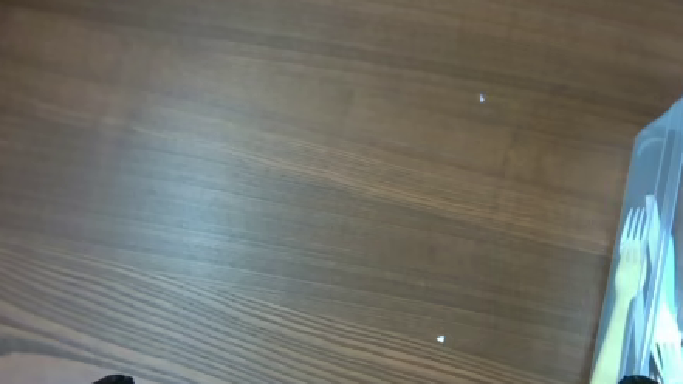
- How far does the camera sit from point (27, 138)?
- about 0.518 metres
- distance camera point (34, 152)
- about 0.513 metres
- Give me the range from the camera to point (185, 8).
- about 0.545 metres
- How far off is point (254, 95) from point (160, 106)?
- about 0.094 metres
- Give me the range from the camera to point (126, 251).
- about 0.484 metres
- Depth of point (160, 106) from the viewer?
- about 0.519 metres
